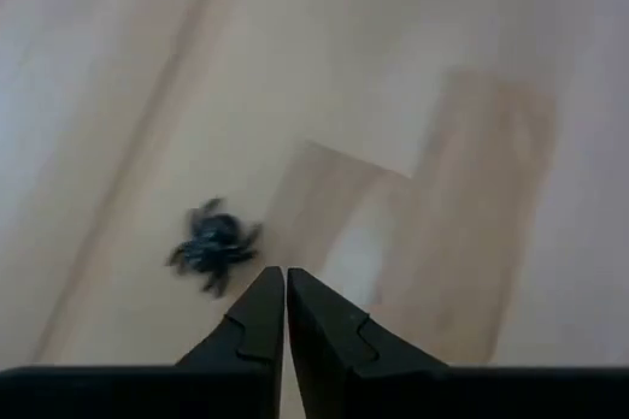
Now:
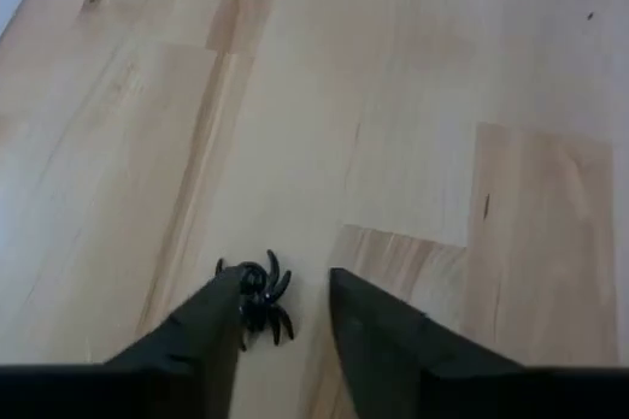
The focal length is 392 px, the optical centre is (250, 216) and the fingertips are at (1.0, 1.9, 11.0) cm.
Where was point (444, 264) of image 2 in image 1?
[385, 192]
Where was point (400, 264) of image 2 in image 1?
[346, 188]
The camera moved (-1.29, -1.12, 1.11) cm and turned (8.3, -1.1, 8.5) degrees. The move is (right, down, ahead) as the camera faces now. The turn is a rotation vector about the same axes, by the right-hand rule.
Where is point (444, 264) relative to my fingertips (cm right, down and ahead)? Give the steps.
Match in image 1: (385, 192)
Lens distortion: small
Corrected for the turn = (385, 192) rotated by (-8.3, 1.1, -8.5) degrees = (392, 228)
Shift in x = 392 - 444 = -52 px
Pixels from centre = 392 - 250 = 142 px
Depth = (focal length * move right - pixels from centre * move ahead) / shift = (392 * (-1.29) - 142 * 1.11) / (-52) = (-505.68 - 157.62) / (-52) = -663.3 / (-52) = 12.8 cm
Right of the camera = (x - centre x) * depth / focal length = (444 - 250) * 12.8 / 392 = 6.3 cm
Down from the camera = (y - centre y) * depth / focal length = (264 - 216) * 12.8 / 392 = 1.6 cm
From the fingertips = (right, down, depth) - fingertips = (6.3, 1.6, 12.8) - (1.0, 1.9, 11.0) = (5.3, -0.3, 1.8) cm
Between the fingers? no
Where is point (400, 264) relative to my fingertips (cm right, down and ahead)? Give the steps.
Match in image 1: (346, 188)
Lens distortion: small
Corrected for the turn = (346, 188) rotated by (-8.3, 1.1, -8.5) degrees = (353, 230)
Shift in x = 353 - 400 = -47 px
Pixels from centre = 353 - 250 = 103 px
Depth = (focal length * move right - pixels from centre * move ahead) / shift = (392 * (-1.29) - 103 * 1.11) / (-47) = (-505.68 - 114.33) / (-47) = -620.01 / (-47) = 13.2 cm
Right of the camera = (x - centre x) * depth / focal length = (400 - 250) * 13.2 / 392 = 5.1 cm
Down from the camera = (y - centre y) * depth / focal length = (264 - 216) * 13.2 / 392 = 1.6 cm
From the fingertips = (right, down, depth) - fingertips = (5.1, 1.6, 13.2) - (1.0, 1.9, 11.0) = (4.1, -0.3, 2.2) cm
Between the fingers? no
